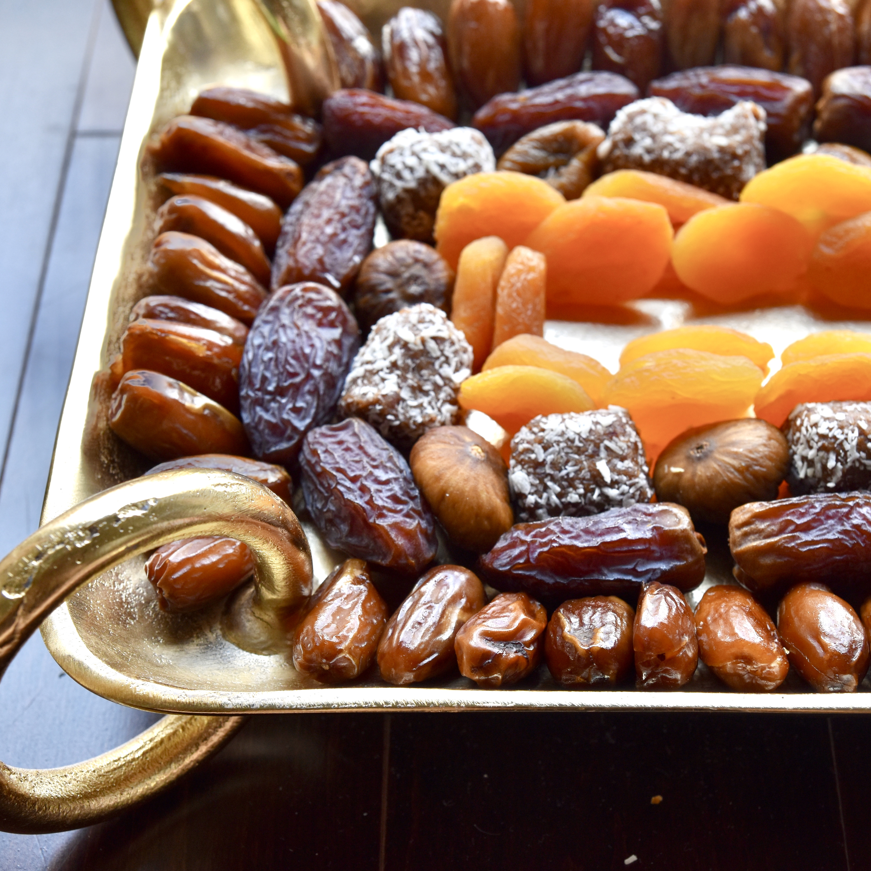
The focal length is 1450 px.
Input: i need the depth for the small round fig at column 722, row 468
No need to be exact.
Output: About 32 cm
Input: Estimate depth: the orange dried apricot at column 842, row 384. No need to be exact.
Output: About 34 cm
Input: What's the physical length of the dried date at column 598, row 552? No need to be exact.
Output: About 5 cm
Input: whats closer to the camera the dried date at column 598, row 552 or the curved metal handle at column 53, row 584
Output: The curved metal handle
